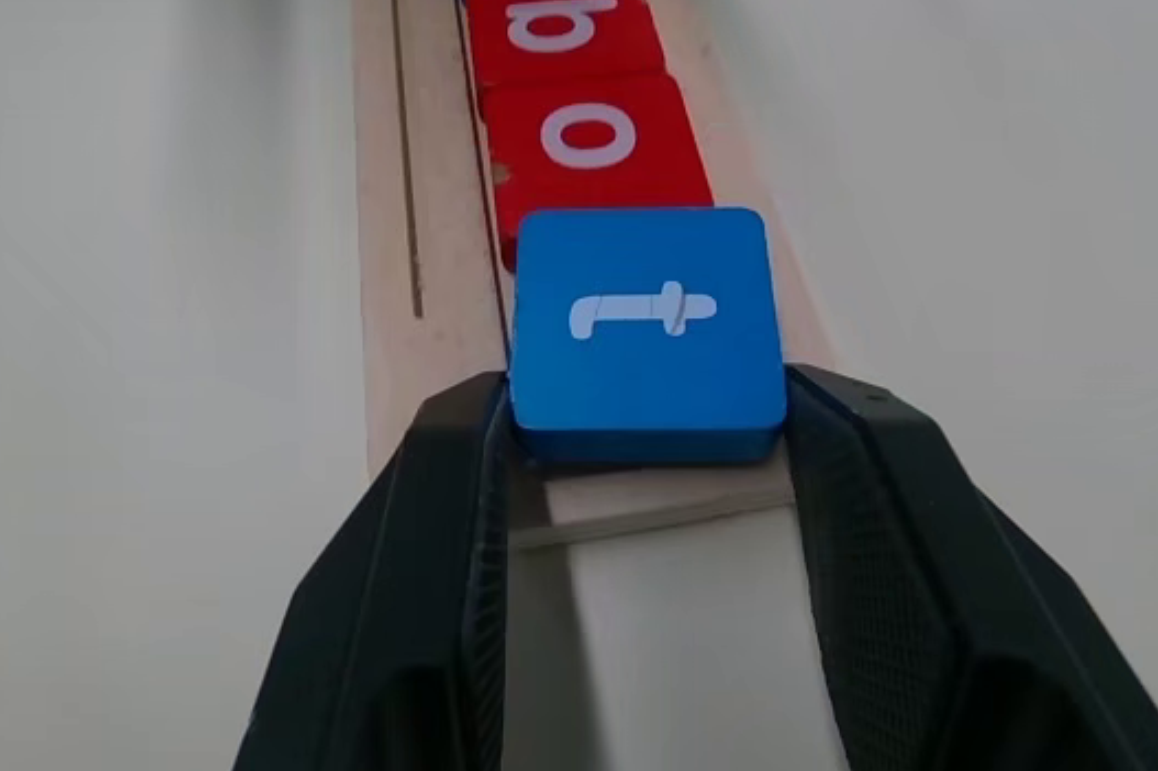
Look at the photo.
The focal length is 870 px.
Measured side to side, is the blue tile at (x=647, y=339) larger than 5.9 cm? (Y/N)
N.

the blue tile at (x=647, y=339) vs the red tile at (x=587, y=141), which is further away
The red tile.

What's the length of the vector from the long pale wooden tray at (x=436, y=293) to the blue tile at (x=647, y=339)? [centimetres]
3.9 cm.

